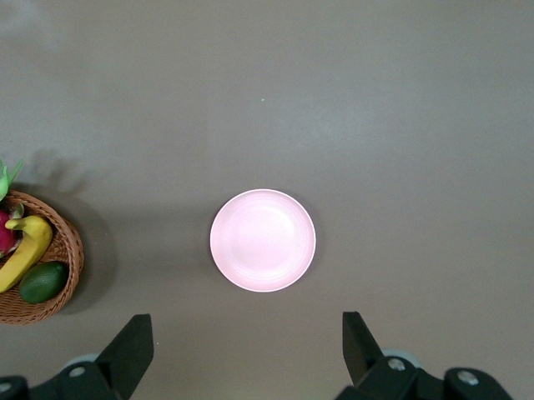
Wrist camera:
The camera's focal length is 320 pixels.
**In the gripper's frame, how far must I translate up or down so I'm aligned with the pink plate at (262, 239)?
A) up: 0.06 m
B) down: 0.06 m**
B

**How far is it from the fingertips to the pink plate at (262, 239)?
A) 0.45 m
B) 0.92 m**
A

